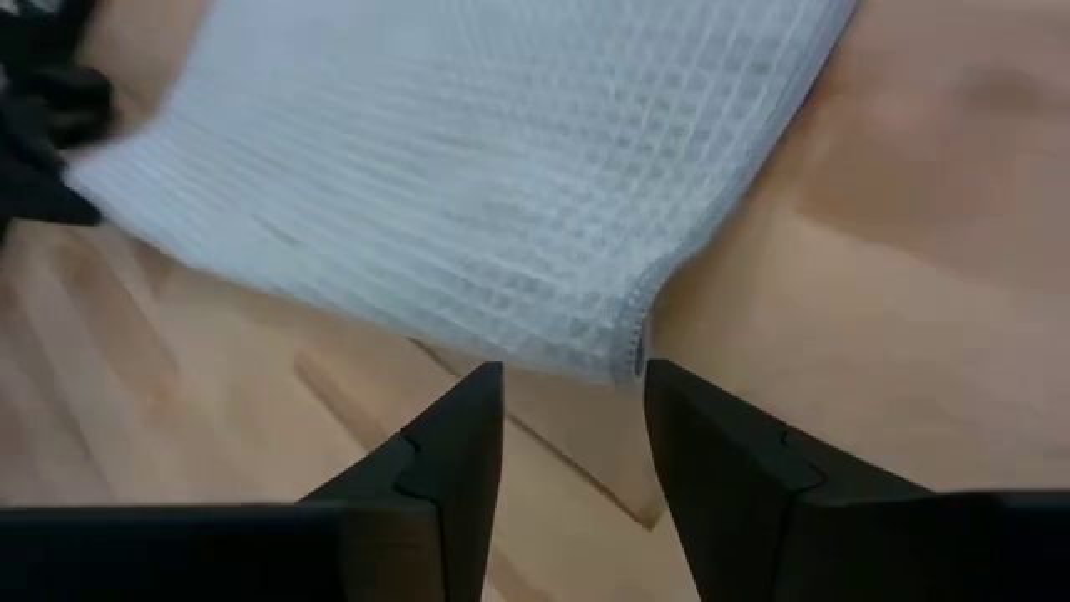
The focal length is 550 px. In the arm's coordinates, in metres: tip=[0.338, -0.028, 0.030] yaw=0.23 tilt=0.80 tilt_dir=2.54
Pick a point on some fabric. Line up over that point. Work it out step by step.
Fabric: at (452, 166)
Spot straight below the gripper: (663, 395)
Offset right in the image ~ -0.071 m
Offset up in the image ~ 0.081 m
Image right, in the arm's axes = (cos(yaw), sin(yaw)) = (cos(0.23), sin(0.23)) = (0.974, 0.228)
Image up, in the arm's axes = (-sin(yaw), cos(yaw)) = (-0.228, 0.974)
Move = offset right * image right + offset up * image up = -0.071 * (0.974, 0.228) + 0.081 * (-0.228, 0.974) = (-0.088, 0.063) m
Goal = tip + move = (0.338, -0.028) + (-0.088, 0.063) = (0.250, 0.035) m
Distance to move = sqrt((-0.088)**2 + 0.063**2) = 0.108 m
Lined up to begin with (within 0.02 m)? 0.108 >= 0.02, so no
